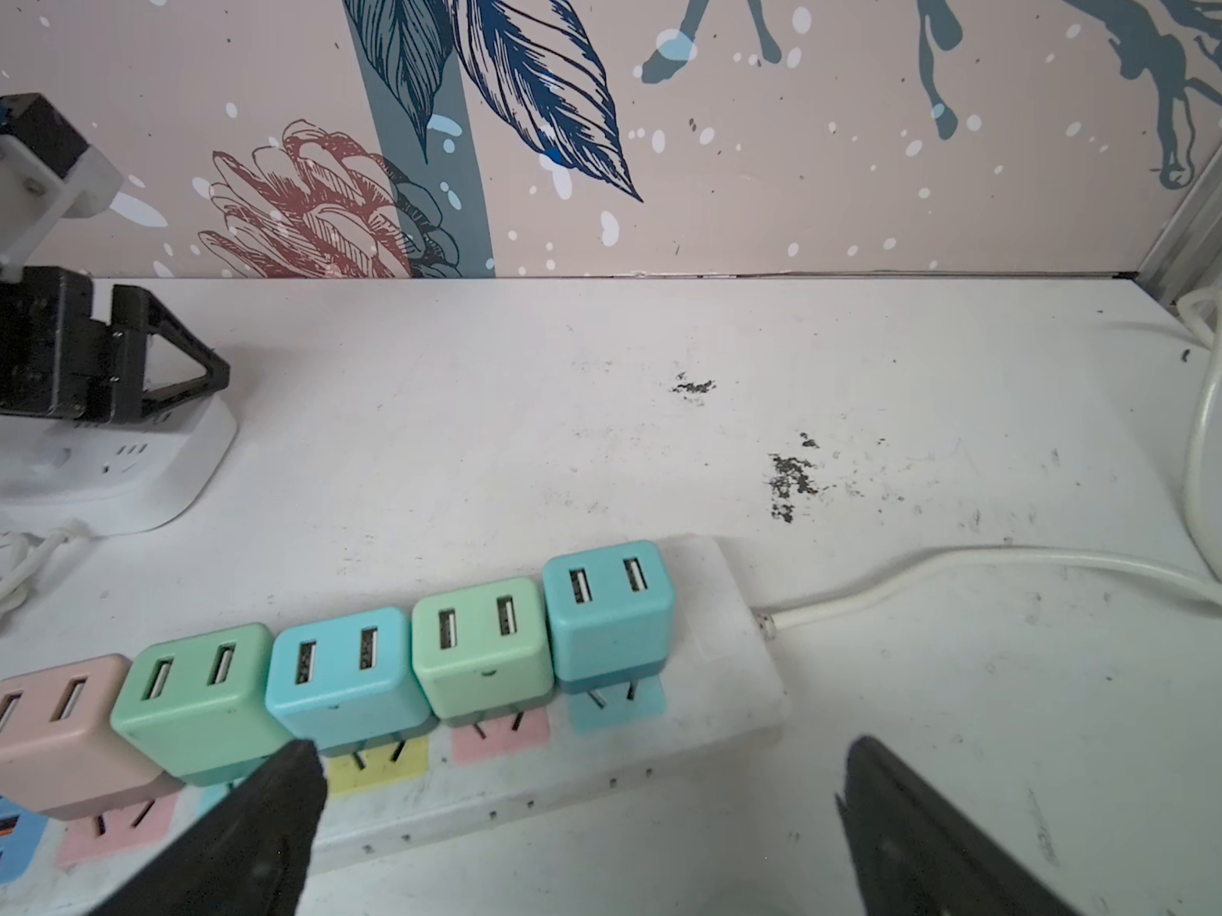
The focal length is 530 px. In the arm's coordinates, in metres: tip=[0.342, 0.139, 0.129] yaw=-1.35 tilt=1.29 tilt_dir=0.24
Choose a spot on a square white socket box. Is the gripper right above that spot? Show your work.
Square white socket box: at (722, 687)
Going straight down, the gripper lands at: (605, 899)
Offset right in the image ≈ 0.046 m
Offset up in the image ≈ 0.051 m
Image right, in the arm's axes = (cos(yaw), sin(yaw)) = (cos(-1.35), sin(-1.35)) = (0.219, -0.976)
Image up, in the arm's axes = (-sin(yaw), cos(yaw)) = (0.976, 0.219)
Move = offset right · image right + offset up · image up = 0.046 · (0.219, -0.976) + 0.051 · (0.976, 0.219) = (0.060, -0.034) m
New position = tip + move = (0.342, 0.139) + (0.060, -0.034) = (0.402, 0.105) m
Length of the move = √(0.060² + (-0.034)²) = 0.069 m
Lined up (within 0.02 m)? 0.069 ≥ 0.02, so no
